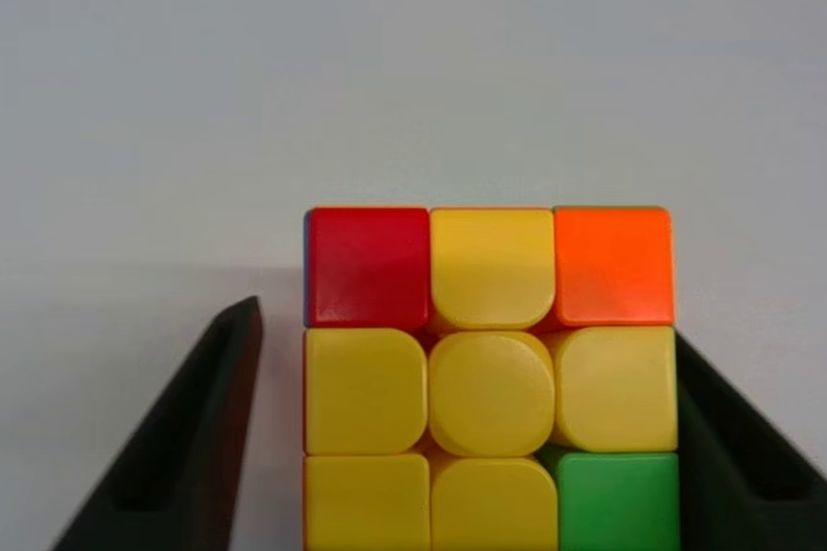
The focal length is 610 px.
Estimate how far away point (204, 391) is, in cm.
9.9
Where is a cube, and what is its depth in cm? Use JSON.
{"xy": [368, 243], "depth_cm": 9.6}
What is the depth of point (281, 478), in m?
0.150
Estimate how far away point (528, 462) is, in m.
0.094
